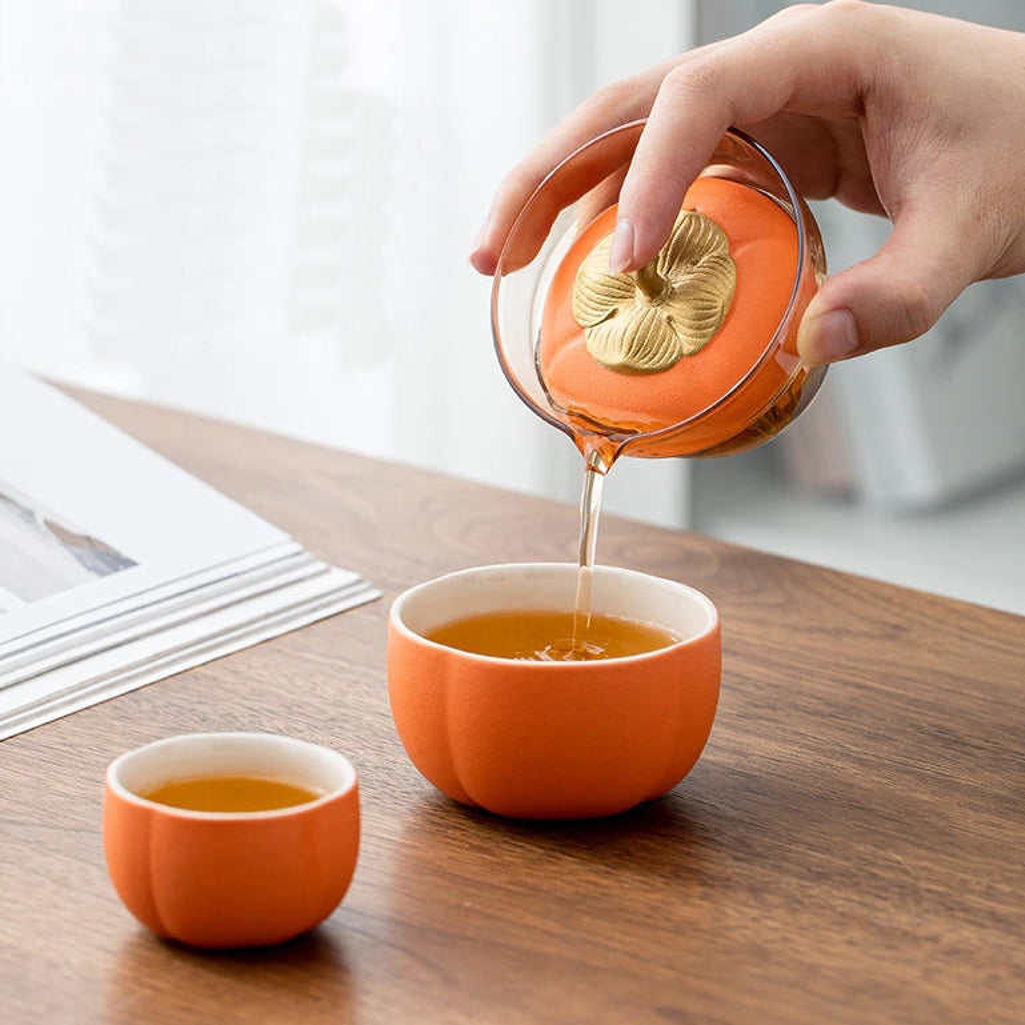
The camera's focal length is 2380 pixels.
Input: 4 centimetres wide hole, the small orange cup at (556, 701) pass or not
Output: no
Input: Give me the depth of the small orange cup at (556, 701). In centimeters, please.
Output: 54.8
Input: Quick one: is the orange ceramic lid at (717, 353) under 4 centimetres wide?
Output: no
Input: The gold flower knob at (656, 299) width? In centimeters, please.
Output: 4.2
